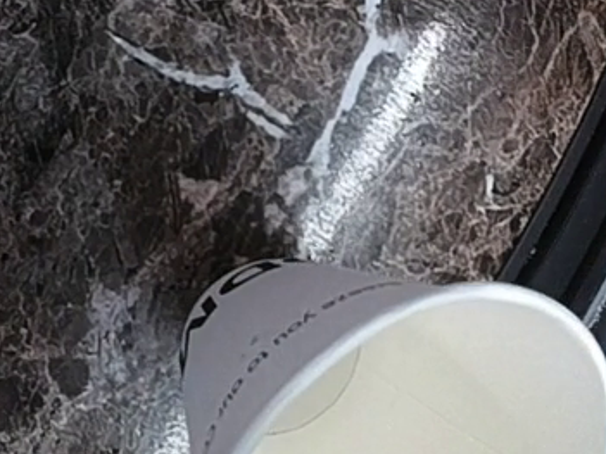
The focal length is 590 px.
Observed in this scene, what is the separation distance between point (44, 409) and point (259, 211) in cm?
11.3

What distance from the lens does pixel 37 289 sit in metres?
0.197

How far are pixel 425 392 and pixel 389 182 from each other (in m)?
0.089

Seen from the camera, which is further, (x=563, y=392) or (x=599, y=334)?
(x=599, y=334)

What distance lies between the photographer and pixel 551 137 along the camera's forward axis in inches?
9.46

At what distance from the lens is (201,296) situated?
0.695 ft

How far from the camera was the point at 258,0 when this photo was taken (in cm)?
19.9

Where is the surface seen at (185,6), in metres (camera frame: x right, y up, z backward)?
(-0.039, 0.077, -0.193)

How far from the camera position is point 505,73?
0.229m

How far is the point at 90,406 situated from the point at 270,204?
103 millimetres

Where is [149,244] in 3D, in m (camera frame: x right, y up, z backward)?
(-0.054, -0.006, -0.204)

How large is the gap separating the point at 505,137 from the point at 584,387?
145 mm

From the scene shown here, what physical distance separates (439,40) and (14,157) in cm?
16.4

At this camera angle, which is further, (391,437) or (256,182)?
(256,182)

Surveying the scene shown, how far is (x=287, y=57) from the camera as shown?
20.5cm

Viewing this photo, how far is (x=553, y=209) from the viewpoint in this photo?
247 mm

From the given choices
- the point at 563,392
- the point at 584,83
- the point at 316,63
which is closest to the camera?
the point at 563,392

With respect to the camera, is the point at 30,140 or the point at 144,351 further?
the point at 144,351

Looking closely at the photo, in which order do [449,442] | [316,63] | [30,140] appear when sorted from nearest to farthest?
[449,442] → [30,140] → [316,63]

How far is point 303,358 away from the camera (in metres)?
0.091

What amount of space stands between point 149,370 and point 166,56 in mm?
115

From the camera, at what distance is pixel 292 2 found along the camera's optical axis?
0.202 metres

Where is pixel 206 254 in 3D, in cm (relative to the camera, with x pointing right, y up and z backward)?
(-3.5, -1.0, -21.0)
